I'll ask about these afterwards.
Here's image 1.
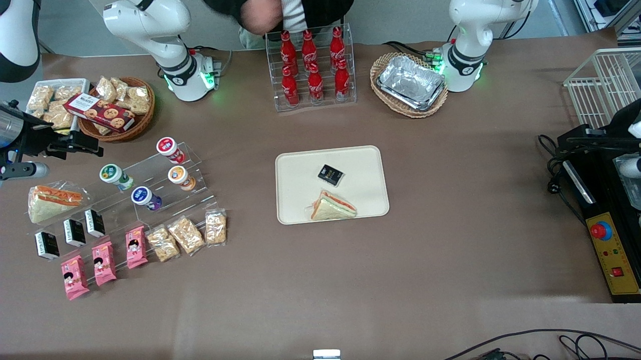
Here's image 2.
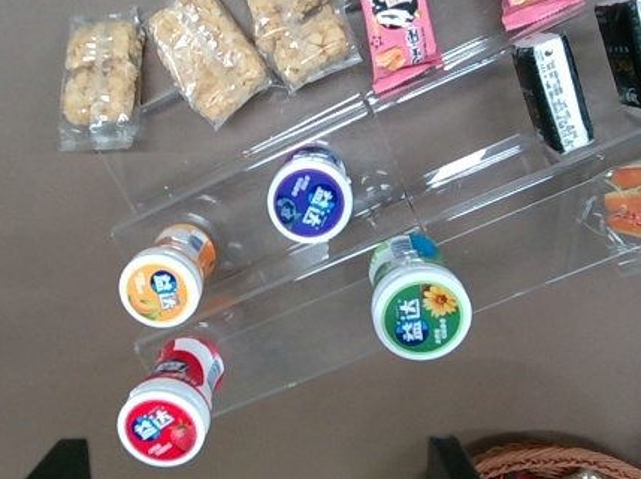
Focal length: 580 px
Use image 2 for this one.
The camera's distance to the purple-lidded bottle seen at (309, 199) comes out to 36.9 cm.
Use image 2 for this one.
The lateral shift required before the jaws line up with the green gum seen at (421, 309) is 7.6 cm to the right.
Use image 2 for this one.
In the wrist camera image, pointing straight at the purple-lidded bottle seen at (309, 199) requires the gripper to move up.
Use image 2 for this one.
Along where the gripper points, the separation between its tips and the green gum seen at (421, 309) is 16.7 cm.
